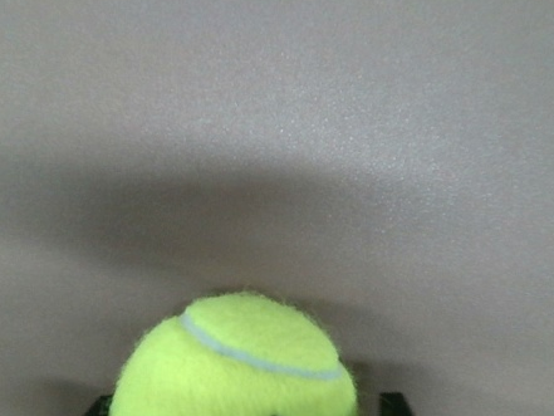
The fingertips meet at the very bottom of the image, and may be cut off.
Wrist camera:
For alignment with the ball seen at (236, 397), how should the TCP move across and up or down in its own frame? 0 millimeters to the left / 30 millimeters up
